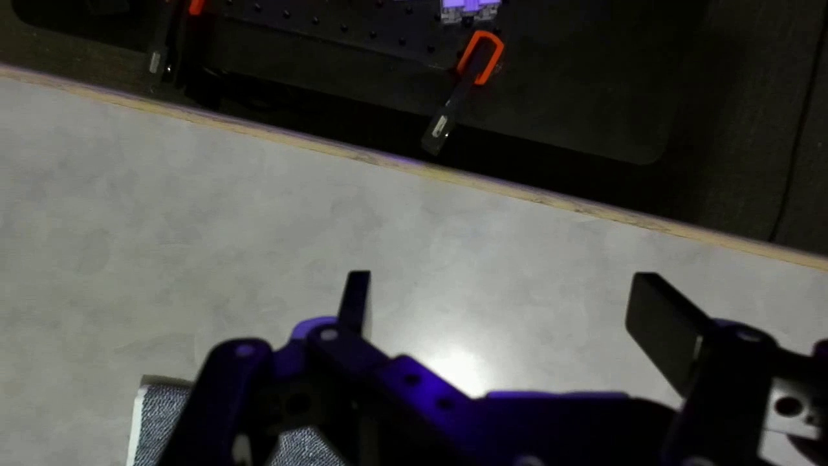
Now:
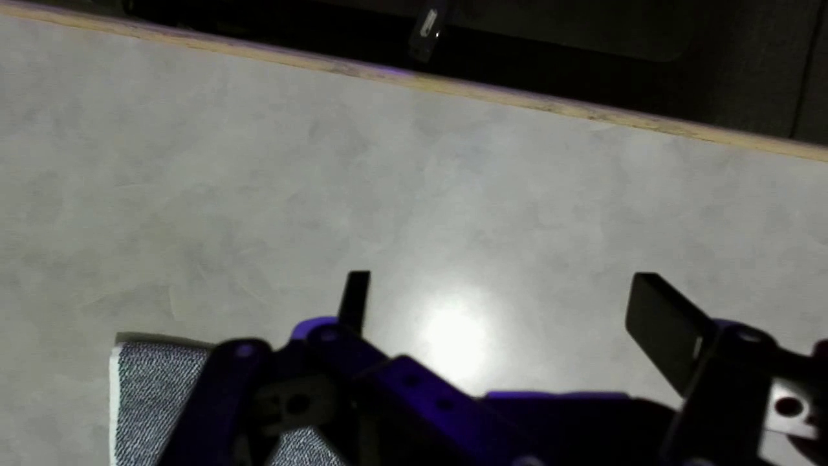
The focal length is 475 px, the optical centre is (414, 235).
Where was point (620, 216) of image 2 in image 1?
[601, 297]
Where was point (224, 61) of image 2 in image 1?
[262, 144]
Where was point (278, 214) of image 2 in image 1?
[298, 277]
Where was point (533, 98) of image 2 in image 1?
[527, 191]
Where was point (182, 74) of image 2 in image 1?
[226, 154]
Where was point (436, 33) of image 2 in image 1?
[445, 134]
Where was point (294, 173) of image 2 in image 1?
[314, 242]
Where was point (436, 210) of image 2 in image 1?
[438, 282]
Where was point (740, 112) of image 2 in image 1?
[733, 186]
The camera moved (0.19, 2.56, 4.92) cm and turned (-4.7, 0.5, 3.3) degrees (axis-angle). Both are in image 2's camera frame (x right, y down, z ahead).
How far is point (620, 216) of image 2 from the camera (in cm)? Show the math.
In image 1: (601, 297)
Lens distortion: small
Without the rotation = (601, 297) rotated by (4.7, -0.5, -3.3) degrees = (597, 247)
Disparity in y = 247 - 216 = 31 px
Pixels from centre = 247 - 235 = 12 px
Depth = (focal length × move down - pixels from centre × move ahead) / disparity = (475 × 2.56 - 12 × 4.92) / 31 = (1216 - 59.04) / 31 = 1156.96 / 31 = 37.3 cm
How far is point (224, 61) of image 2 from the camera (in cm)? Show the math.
In image 1: (262, 144)
Lens distortion: small
Without the rotation = (262, 144) rotated by (4.7, -0.5, -3.3) degrees = (248, 112)
Disparity in y = 112 - 61 = 51 px
Pixels from centre = 112 - 235 = -123 px
Depth = (focal length × move down - pixels from centre × move ahead) / disparity = (475 × 2.56 - (-123) × 4.92) / 51 = (1216 - (-605.16)) / 51 = 1821.16 / 51 = 35.7 cm
